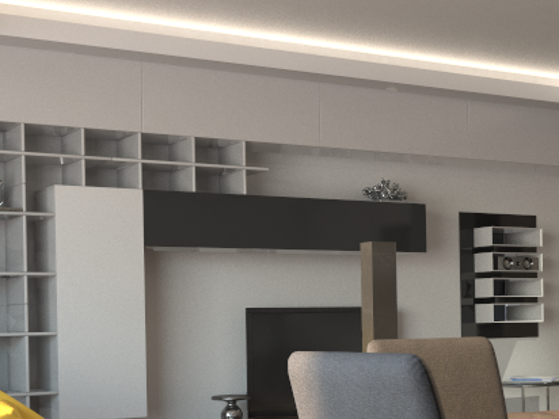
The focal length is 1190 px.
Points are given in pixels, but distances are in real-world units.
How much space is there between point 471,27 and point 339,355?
544 centimetres

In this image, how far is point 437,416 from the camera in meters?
1.53

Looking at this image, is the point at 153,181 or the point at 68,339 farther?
the point at 153,181

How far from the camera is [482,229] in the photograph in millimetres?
8355

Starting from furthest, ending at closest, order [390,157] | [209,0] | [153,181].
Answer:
[390,157], [153,181], [209,0]

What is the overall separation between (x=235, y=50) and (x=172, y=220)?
40.6 inches

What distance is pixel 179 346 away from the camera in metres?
7.37

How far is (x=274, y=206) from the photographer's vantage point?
7.31 meters

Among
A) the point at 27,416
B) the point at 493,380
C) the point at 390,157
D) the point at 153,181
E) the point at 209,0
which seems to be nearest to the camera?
the point at 493,380

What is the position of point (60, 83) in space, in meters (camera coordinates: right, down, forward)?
(-1.16, -0.67, 6.80)

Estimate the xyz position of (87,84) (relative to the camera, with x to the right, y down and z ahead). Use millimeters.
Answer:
(-1026, -670, 6864)

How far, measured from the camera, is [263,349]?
7.47 m

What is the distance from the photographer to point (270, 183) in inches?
305

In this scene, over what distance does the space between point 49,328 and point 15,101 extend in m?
1.23

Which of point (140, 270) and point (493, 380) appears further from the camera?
point (140, 270)

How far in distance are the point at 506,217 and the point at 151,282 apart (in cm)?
274

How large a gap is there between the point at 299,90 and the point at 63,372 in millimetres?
2219

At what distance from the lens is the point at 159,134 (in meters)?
7.06

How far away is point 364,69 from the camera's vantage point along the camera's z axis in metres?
7.44

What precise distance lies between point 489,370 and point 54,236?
4174 mm

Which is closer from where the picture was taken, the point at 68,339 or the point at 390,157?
the point at 68,339

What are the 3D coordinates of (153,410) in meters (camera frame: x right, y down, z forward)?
(-0.74, 1.20, 7.25)

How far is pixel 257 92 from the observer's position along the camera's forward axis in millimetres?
7334
